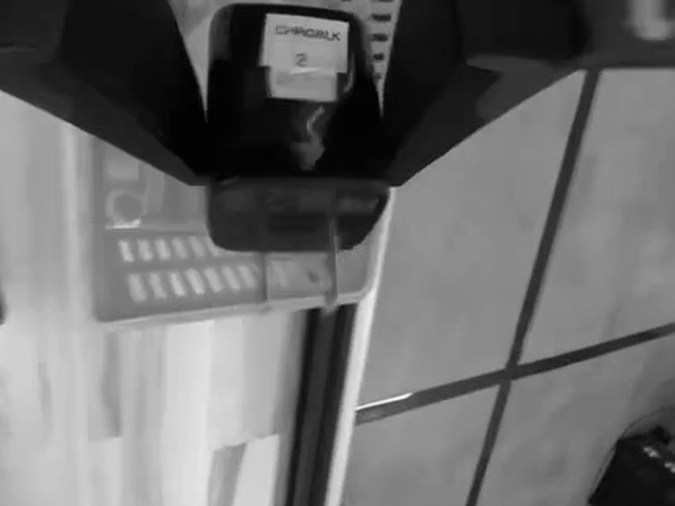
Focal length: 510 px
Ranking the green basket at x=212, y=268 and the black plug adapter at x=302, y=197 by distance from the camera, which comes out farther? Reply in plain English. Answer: I'd go with the green basket.
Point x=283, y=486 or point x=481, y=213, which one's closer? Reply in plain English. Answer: Closer: point x=283, y=486
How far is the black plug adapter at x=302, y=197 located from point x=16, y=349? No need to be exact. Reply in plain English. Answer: It comes to 0.18 meters.
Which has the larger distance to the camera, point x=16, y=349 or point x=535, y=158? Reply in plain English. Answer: I'd go with point x=535, y=158.
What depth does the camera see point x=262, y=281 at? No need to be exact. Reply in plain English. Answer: It's about 0.21 meters away.
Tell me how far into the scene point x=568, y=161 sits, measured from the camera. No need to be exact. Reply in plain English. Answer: Maybe 1.66 meters.
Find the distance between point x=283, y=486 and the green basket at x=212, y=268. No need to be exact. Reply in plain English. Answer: About 0.19 meters.
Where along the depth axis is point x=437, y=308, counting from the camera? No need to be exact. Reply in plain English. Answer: Maybe 1.63 meters.
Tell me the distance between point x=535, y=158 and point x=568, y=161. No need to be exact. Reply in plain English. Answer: Somewhere around 0.17 meters.
